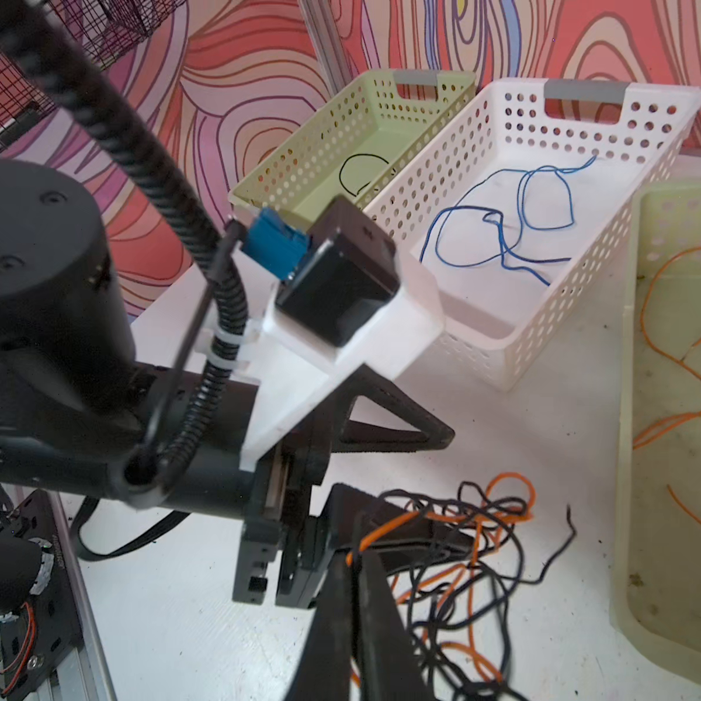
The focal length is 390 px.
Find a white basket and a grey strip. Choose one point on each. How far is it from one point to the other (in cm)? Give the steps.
White basket: at (506, 312), depth ≈ 37.5 cm
Grey strip: at (560, 89), depth ≈ 40.6 cm
Difference across the image ≈ 23.1 cm
Depth difference = 40.6 − 37.5 = 3.1 cm
Straight-line distance = √(difference across the image² + depth difference²) = √(23.1² + 3.1²) = 23.3 cm
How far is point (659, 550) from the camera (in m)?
0.245
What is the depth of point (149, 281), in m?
0.670
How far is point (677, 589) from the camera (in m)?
0.233
